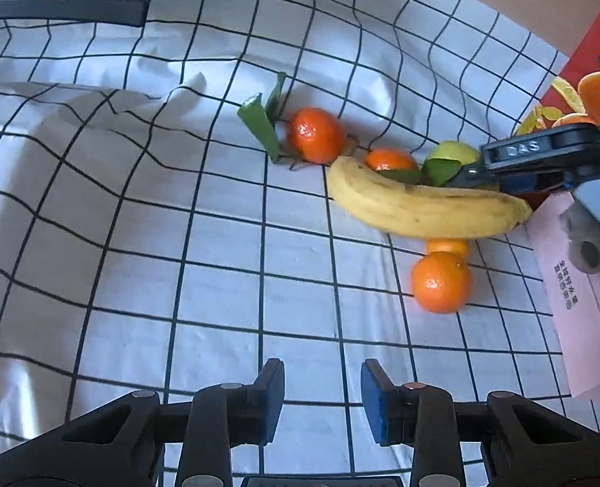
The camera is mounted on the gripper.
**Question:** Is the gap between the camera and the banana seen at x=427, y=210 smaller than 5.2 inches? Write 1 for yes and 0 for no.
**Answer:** 0

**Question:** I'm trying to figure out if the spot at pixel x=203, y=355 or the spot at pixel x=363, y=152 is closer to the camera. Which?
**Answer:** The spot at pixel x=203, y=355

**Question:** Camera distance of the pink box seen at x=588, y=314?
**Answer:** 10.4 inches

